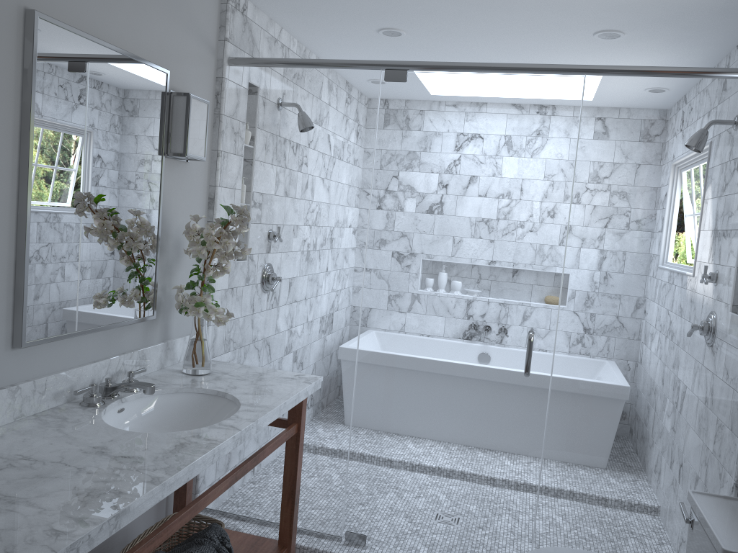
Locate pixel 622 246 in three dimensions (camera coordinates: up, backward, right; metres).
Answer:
(0.32, -6.74, 2.67)

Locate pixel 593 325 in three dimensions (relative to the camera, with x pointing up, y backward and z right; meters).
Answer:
(-0.50, -6.46, 2.27)

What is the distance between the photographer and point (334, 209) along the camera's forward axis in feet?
22.7

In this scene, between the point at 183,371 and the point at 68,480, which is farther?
the point at 183,371

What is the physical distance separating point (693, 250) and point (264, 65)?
5.09 m

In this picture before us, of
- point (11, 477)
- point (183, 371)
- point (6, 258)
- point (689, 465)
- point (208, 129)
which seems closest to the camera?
point (11, 477)

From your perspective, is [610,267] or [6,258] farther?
[610,267]

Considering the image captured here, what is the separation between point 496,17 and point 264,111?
4.04 m

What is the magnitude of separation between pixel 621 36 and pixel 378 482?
143 inches

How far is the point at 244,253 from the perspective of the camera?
2535 mm

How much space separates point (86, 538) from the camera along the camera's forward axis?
1.31m

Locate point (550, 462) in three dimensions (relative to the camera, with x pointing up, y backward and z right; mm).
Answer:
(-1587, -5446, 1544)

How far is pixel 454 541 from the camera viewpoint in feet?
14.6

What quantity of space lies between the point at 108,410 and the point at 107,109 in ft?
3.32

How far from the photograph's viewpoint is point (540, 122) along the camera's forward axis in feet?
24.2

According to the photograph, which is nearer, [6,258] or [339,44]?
[6,258]

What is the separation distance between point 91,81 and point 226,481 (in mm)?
1360

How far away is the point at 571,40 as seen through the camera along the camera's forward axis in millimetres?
3209

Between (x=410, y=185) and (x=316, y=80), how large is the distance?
5.20 ft

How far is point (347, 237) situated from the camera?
707 cm

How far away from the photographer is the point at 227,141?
20.6ft

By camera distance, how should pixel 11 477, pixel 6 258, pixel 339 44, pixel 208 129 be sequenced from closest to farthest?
pixel 11 477 < pixel 6 258 < pixel 208 129 < pixel 339 44

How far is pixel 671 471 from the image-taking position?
5.07m
